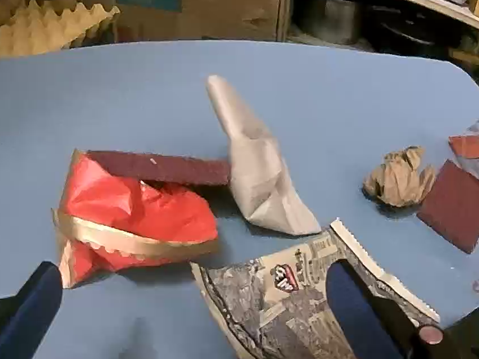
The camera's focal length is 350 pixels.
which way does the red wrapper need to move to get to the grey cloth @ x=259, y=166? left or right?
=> right
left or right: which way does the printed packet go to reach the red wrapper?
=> left
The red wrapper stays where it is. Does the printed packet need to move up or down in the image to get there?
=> up
